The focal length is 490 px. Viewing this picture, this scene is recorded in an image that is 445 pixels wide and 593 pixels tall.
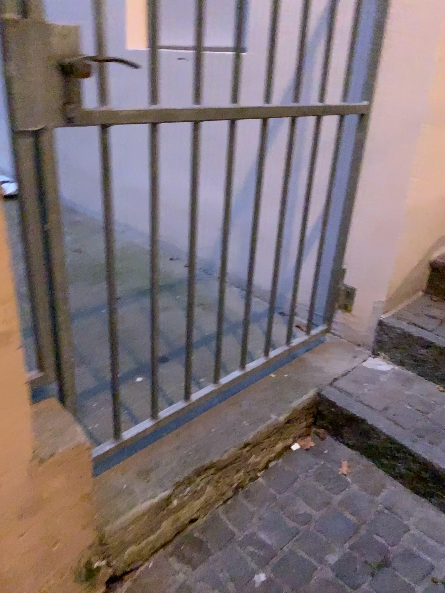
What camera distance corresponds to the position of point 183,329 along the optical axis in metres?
1.63

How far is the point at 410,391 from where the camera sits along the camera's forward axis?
5.62 ft

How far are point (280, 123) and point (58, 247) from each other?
1313 mm

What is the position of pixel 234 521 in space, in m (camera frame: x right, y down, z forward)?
(0.04, 0.67, 1.42)

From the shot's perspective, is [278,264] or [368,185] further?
[278,264]

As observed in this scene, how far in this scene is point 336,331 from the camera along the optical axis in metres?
2.02

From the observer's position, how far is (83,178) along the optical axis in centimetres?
291

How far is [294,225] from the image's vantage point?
1904mm

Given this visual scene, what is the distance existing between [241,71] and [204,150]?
1.11 ft

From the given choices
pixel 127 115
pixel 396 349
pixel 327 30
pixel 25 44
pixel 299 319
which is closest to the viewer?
pixel 25 44

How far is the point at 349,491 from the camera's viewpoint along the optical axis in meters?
1.52

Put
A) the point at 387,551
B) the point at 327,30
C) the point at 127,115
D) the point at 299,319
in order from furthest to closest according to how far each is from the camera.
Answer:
the point at 299,319 > the point at 327,30 > the point at 387,551 > the point at 127,115

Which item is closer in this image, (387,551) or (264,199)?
(387,551)

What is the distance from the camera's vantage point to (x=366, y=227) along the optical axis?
1.84 metres

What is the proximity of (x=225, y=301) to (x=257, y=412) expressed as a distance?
0.50 m

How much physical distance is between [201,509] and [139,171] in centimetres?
186

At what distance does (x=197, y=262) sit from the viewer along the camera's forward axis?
1.91m

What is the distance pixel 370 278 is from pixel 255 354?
0.53 metres

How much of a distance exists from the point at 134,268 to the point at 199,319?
729mm

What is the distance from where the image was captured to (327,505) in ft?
4.84

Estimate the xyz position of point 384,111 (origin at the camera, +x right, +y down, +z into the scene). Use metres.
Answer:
(0.54, -0.60, 1.65)

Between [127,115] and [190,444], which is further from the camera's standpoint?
[190,444]

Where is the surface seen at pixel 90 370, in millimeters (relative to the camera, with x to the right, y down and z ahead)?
(-447, 274, 1680)
